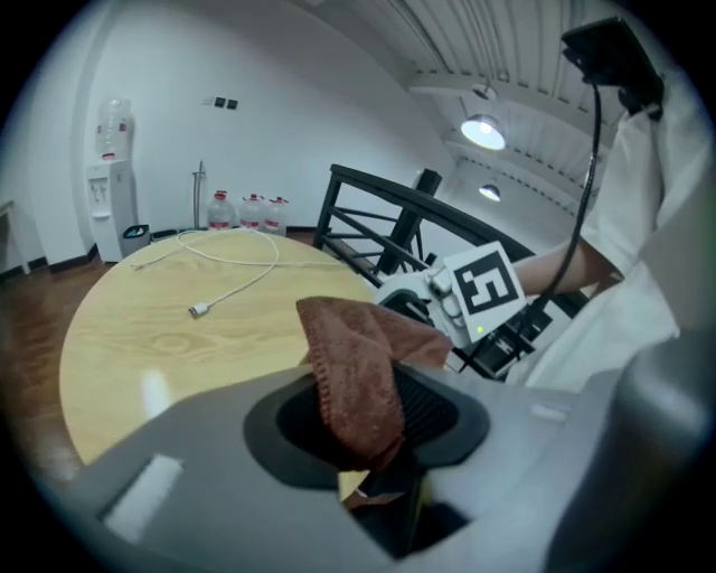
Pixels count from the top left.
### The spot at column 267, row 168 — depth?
~1291 millimeters

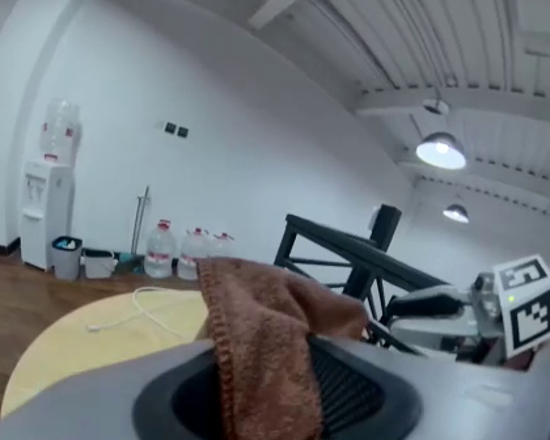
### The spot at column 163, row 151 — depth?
~1396 millimeters

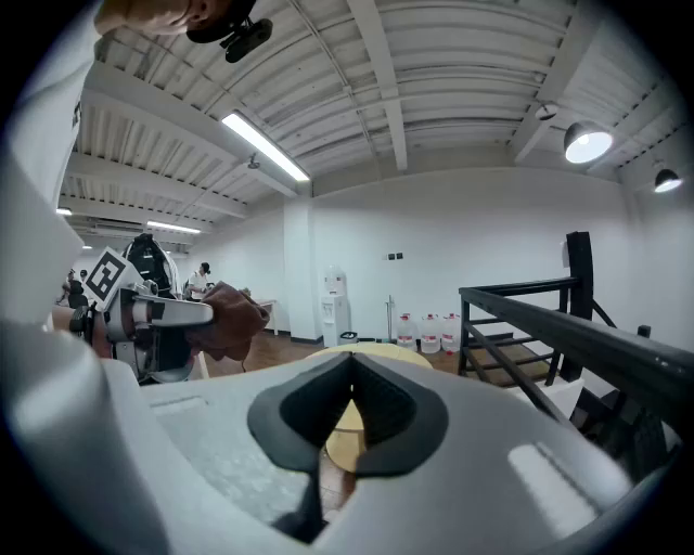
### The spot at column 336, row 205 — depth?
~2183 millimeters

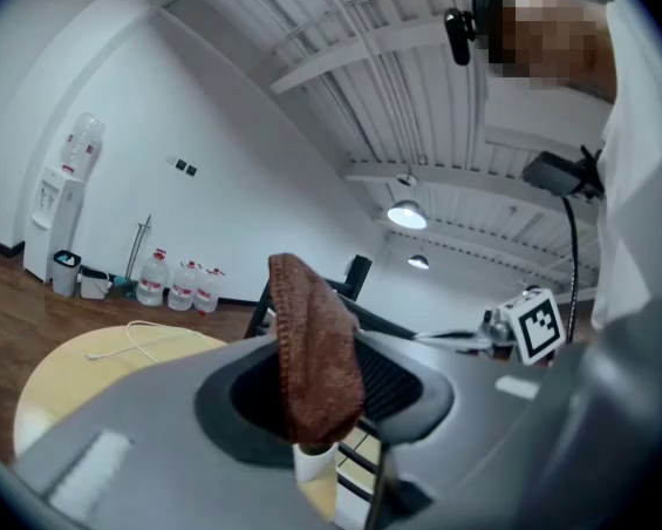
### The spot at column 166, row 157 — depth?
~894 millimeters

